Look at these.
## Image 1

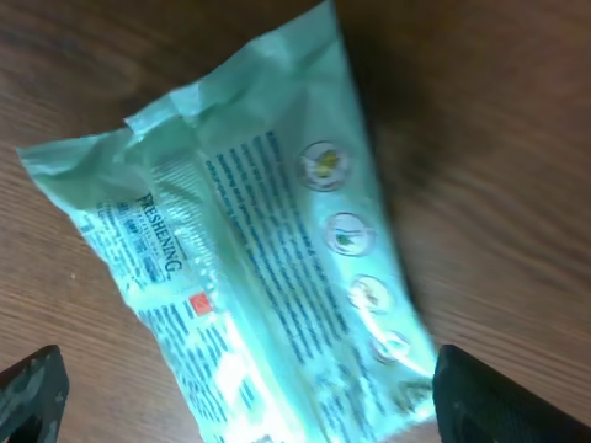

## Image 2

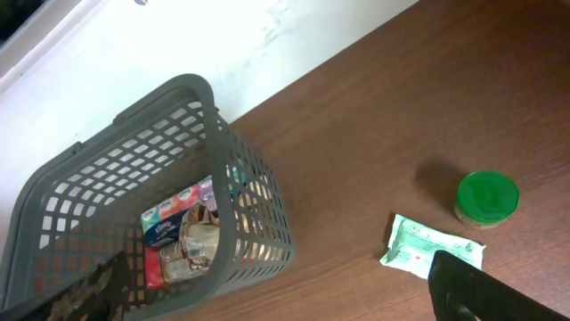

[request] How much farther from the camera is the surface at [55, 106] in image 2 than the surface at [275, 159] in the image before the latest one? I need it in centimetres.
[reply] 44.0
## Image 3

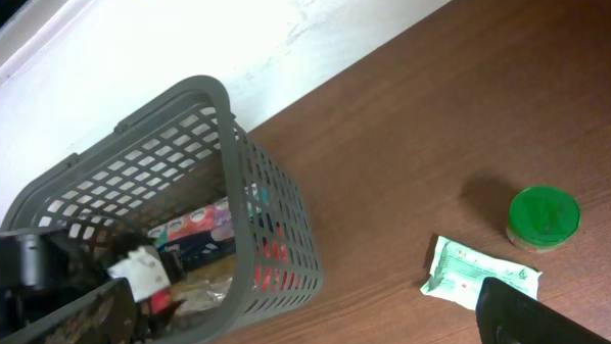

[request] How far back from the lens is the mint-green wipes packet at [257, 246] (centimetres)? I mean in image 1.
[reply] 9.8
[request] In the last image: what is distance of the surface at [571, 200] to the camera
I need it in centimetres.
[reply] 35.4
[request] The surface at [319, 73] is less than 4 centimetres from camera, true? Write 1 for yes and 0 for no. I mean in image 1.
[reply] 0
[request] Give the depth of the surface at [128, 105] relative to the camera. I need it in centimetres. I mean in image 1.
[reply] 10.7
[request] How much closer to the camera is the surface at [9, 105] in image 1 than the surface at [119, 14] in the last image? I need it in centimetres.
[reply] 34.5
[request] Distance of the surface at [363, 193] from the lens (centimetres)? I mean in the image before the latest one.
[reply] 52.0
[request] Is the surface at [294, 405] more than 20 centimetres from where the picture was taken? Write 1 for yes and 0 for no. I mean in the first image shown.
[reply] 0
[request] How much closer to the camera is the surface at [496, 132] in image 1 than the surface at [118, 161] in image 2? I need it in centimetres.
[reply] 40.1
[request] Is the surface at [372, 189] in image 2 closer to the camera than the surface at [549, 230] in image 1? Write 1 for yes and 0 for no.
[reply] 0
